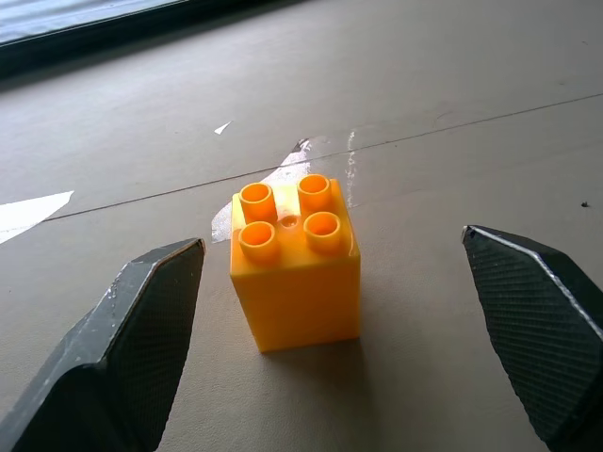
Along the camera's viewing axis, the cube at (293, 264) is 9.0 cm out.
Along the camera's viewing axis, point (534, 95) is 20.6 cm out.
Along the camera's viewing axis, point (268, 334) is 10.8 cm out.
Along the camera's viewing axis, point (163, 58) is 31.8 cm out.
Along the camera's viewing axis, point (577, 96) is 20.0 cm out.
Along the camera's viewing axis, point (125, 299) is 6.6 cm out.
